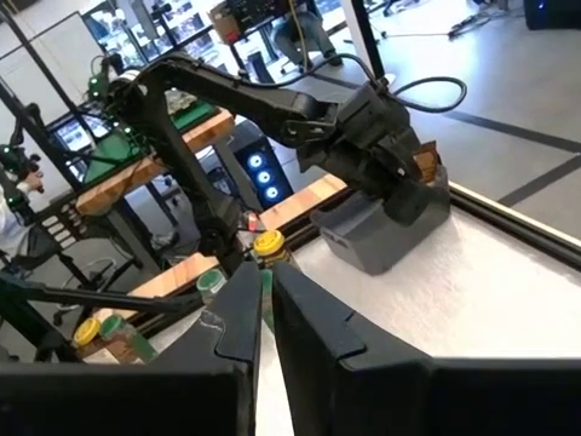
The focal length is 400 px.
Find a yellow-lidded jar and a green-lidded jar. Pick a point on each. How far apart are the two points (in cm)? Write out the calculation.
Yellow-lidded jar: pixel (274, 253), depth ≈ 62.7 cm
Green-lidded jar: pixel (128, 345), depth ≈ 62.5 cm
Gap in the image plane ≈ 27.3 cm
Depth gap = 62.7 - 62.5 = 0.2 cm
Straight-line distance = √(gap in the image plane² + depth gap²) = √(27.3² + 0.2²) = 27.3 cm
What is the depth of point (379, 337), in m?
0.066
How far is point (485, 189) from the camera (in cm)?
186.8
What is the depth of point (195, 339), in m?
0.064
